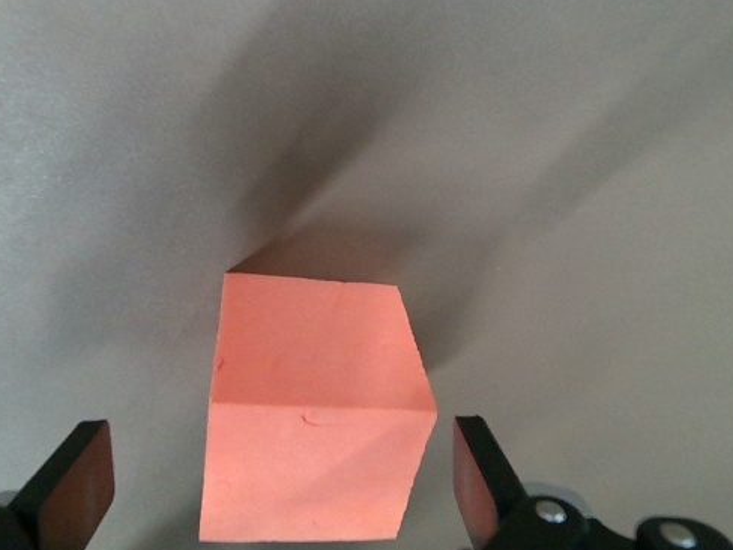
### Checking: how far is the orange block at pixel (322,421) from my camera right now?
About 145 mm.

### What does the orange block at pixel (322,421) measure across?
About 57 mm.

